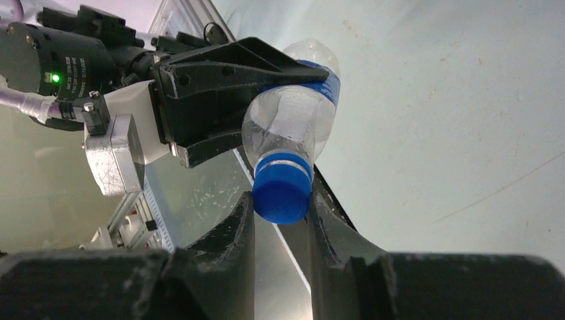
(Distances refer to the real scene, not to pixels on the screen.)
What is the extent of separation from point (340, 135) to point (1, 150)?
1.114 metres

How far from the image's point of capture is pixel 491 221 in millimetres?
311

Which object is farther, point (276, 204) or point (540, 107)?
point (540, 107)

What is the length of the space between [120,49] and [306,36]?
0.274 m

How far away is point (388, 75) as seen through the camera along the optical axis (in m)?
0.371

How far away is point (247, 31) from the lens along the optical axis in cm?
52.4

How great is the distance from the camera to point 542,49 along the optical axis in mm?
278

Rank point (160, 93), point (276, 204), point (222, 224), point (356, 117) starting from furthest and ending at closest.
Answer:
point (356, 117) → point (160, 93) → point (276, 204) → point (222, 224)

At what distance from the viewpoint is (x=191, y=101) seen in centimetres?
21.8

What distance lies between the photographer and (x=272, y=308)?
1.707 feet

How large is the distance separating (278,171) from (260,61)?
0.130 m

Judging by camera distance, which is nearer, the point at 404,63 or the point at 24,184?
the point at 404,63

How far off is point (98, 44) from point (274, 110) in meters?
0.168

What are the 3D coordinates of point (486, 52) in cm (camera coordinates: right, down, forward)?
(21.6, -11.6, 30.5)

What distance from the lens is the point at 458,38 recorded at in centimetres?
32.1

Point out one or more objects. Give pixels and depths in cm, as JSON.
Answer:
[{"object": "small round blue plastic cap", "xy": [282, 193], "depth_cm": 13.5}]

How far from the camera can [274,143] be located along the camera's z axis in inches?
6.49

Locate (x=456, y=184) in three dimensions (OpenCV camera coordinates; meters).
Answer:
(0.199, 0.028, 0.331)
